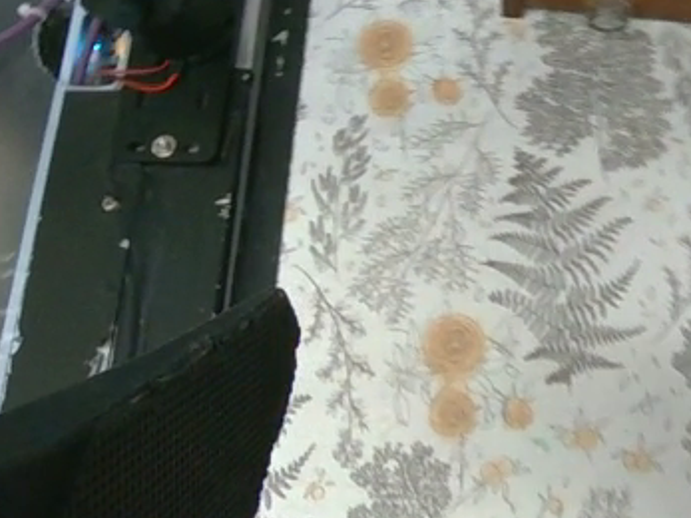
### So how far away from us is pixel (570, 100) in this picture in millimetres? No need to be exact. Just the number.
570

### Guess how far pixel (518, 2) is from the lens. Give it in millimetres. No need to be exact. Just the number.
569

### Tell me the distance from the camera to pixel (620, 327). Give it in millimetres. No need to be exact. Just the number.
525

### Could you estimate how far pixel (46, 369) is from the camera in millimetres? No need to be exact. Just the number.
582

### Is the camera more than 1000 mm away from pixel (323, 369)?
No

### Pixel (341, 70) to pixel (620, 327), how far in millimetres? No need to be exact. Just the number.
259

